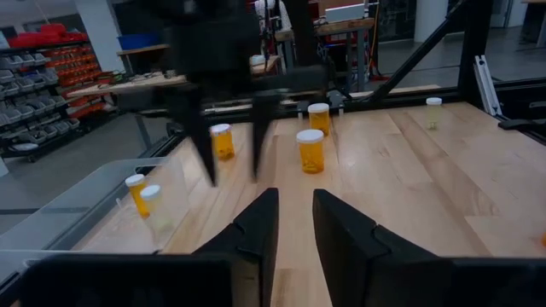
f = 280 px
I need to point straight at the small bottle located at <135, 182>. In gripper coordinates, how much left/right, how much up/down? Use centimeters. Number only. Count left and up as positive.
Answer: [21.6, -11.8]
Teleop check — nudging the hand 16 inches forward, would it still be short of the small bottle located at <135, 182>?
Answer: no
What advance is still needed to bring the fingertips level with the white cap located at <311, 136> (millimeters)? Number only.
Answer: 348
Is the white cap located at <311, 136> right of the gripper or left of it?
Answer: right
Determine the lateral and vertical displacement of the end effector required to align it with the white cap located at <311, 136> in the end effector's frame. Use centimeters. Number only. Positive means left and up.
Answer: [-5.0, -7.0]
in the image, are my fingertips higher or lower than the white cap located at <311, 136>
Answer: lower
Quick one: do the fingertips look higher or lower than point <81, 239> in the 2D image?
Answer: higher
